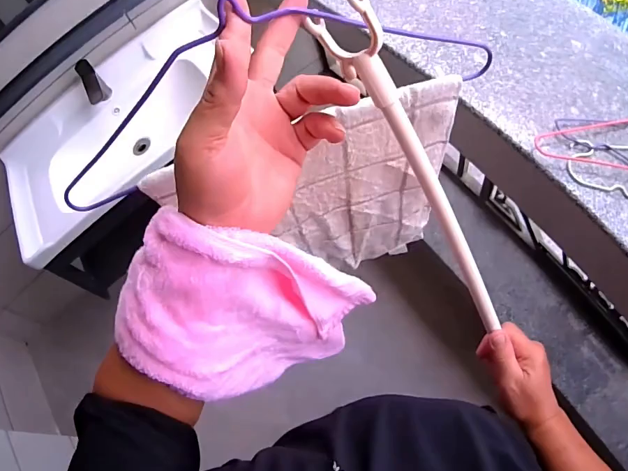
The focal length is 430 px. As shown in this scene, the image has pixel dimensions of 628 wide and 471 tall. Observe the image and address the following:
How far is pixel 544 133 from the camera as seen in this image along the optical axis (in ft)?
1.88

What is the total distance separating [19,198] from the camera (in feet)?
3.34

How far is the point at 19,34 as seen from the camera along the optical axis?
0.86 meters

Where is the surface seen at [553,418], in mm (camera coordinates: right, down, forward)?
(266, 206, 392)

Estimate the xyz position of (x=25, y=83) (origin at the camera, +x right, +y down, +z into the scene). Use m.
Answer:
(-0.810, -0.417, 0.950)

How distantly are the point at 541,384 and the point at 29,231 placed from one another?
1159 millimetres

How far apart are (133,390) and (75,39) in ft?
3.50

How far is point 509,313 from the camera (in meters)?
1.16

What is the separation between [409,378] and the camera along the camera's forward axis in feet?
4.99

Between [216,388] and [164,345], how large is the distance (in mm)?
63

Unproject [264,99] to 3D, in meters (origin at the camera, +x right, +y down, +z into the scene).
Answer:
(-0.034, -0.094, 0.285)

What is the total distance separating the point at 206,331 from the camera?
0.983 feet

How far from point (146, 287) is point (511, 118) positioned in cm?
56.7

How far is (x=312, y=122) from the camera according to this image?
28.1cm

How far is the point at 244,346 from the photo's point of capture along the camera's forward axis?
0.34 m

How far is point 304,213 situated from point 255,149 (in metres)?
0.24

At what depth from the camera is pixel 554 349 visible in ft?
3.52
